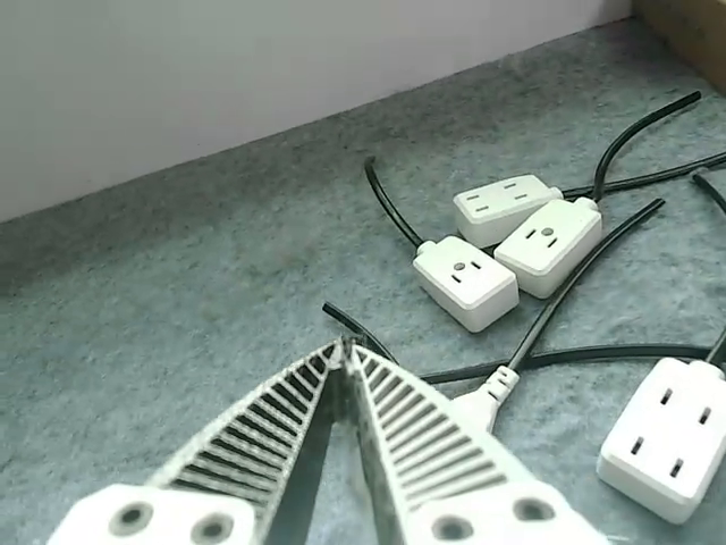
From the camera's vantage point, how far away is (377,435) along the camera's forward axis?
3.63 inches

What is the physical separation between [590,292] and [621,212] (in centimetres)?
5.7

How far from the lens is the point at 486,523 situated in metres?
0.070

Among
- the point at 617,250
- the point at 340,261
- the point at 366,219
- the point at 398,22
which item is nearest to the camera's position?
the point at 617,250

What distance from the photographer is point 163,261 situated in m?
0.363

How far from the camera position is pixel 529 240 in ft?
0.803

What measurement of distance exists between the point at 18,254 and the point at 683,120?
0.505 metres

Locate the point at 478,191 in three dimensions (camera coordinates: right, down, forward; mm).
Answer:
(63, -44, 278)

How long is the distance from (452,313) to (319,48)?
0.268m

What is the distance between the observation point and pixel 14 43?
15.27 inches

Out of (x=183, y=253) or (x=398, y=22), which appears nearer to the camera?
(x=183, y=253)

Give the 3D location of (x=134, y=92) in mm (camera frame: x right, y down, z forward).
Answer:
(-186, -147, 421)

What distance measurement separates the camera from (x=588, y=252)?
0.247 m

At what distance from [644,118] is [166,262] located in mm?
320

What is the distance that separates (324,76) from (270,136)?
0.233 ft

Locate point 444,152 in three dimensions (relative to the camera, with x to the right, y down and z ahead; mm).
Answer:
(57, -83, 356)

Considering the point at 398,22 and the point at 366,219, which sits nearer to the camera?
the point at 366,219

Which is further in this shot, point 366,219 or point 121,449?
point 366,219

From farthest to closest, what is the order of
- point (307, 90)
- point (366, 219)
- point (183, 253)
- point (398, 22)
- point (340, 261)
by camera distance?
point (307, 90) > point (398, 22) > point (183, 253) > point (366, 219) > point (340, 261)

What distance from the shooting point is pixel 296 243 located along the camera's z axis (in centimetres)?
33.1

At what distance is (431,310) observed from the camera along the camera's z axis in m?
0.258

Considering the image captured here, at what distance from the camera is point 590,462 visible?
186 millimetres
